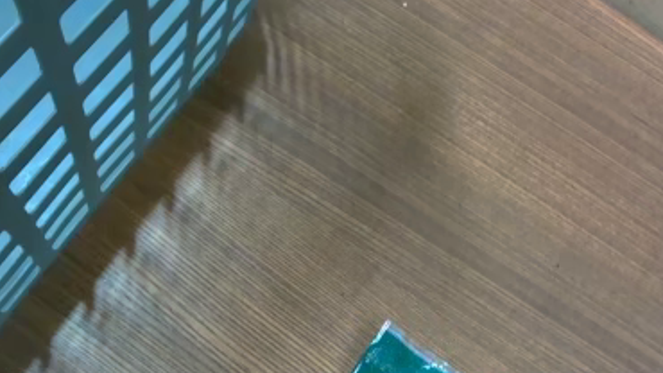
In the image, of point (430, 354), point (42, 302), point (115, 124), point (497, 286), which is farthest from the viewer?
point (497, 286)

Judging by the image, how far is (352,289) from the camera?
33.9 cm

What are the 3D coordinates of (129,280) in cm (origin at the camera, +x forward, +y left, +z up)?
(31.6, 11.3, -5.3)

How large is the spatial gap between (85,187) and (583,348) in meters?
0.297

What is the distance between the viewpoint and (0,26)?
0.131 metres

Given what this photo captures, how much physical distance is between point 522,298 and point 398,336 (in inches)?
3.35

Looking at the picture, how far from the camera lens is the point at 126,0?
18.1cm

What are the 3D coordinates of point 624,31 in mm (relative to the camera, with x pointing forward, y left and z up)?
(458, -217, 114)

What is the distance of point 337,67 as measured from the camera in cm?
39.6

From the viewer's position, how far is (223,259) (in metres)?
0.331

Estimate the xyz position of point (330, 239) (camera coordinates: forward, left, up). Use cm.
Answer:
(34.9, 0.1, -3.2)

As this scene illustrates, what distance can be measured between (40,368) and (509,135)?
322 millimetres

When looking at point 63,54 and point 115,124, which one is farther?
point 115,124

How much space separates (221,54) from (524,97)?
0.697ft

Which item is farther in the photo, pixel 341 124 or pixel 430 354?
pixel 341 124

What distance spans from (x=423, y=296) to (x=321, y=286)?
6.2cm

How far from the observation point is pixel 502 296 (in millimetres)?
357

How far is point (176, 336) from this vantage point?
0.309 metres

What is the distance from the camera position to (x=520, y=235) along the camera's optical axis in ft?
1.230

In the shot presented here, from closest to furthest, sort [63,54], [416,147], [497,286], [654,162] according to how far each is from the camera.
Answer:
[63,54] → [497,286] → [416,147] → [654,162]

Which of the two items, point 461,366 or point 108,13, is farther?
point 461,366

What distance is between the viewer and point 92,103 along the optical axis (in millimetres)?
202
